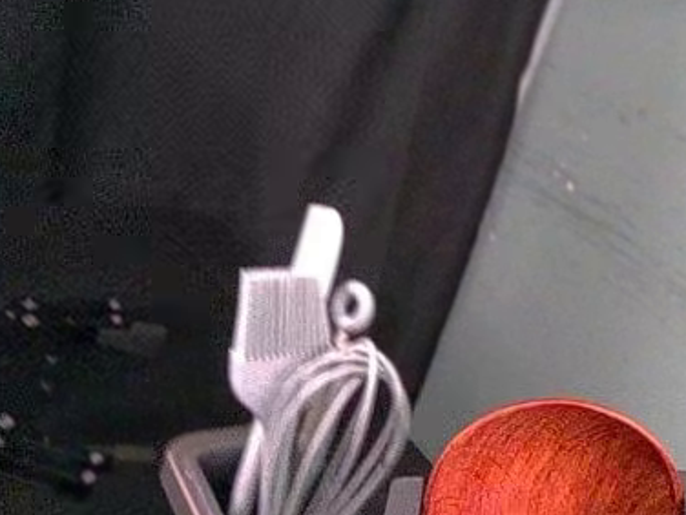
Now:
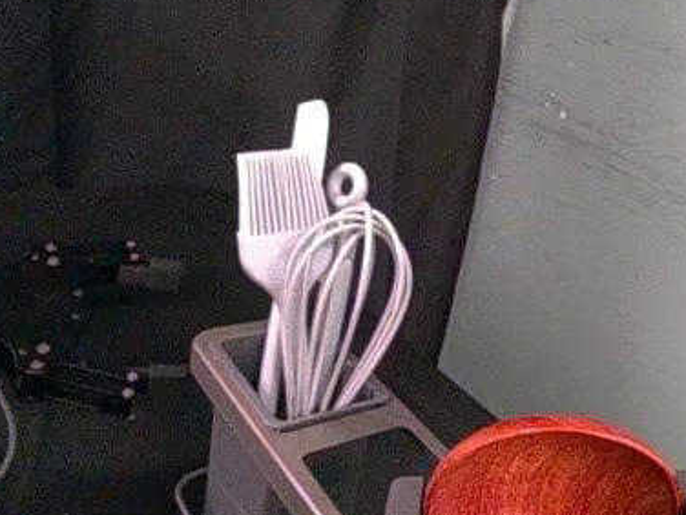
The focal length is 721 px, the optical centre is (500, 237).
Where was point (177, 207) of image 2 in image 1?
[169, 233]
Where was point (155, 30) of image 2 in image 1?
[171, 54]
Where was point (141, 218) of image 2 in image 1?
[130, 242]
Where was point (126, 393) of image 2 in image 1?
[87, 477]
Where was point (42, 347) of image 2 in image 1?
[4, 420]
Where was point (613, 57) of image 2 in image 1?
[628, 137]
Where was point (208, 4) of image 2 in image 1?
[228, 35]
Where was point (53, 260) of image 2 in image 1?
[30, 319]
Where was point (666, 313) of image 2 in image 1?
[651, 402]
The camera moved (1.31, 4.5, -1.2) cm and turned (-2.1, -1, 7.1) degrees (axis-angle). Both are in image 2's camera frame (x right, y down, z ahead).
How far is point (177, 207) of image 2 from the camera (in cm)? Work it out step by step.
Same point in image 1: (169, 233)
Lens distortion: small
Corrected for the turn = (169, 233) rotated by (2.1, 1, -7.1) degrees = (185, 247)
Shift in y = 247 - 207 = 40 px
Pixels from centre = 247 - 237 = 10 px
Depth = (focal length × move down - pixels from centre × move ahead) / shift = (721 × 4.5 - 10 × (-1.2)) / 40 = (3244.5 - (-12)) / 40 = 3256.5 / 40 = 81.4 cm
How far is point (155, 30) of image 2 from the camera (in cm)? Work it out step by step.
Same point in image 1: (171, 54)
Lens distortion: small
Corrected for the turn = (171, 54) rotated by (2.1, 1, -7.1) degrees = (162, 69)
Shift in y = 69 - 30 = 39 px
Pixels from centre = 69 - 237 = -168 px
Depth = (focal length × move down - pixels from centre × move ahead) / shift = (721 × 4.5 - (-168) × (-1.2)) / 39 = (3244.5 - 201.6) / 39 = 3042.9 / 39 = 78.0 cm
